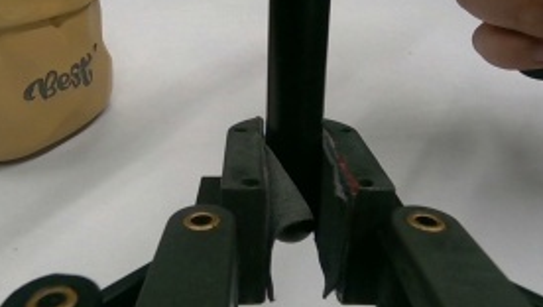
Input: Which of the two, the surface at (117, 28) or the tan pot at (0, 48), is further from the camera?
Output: The surface at (117, 28) is more distant.
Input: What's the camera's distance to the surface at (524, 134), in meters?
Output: Roughly 0.250 meters.
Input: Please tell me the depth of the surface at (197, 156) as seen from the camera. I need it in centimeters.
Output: Its depth is about 19.7 centimeters.
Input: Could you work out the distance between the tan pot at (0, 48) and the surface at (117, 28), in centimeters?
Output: Around 14.8 centimeters.
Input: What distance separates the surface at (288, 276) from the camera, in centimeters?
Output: Estimated at 15.5 centimeters.
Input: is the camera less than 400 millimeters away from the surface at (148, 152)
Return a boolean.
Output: true
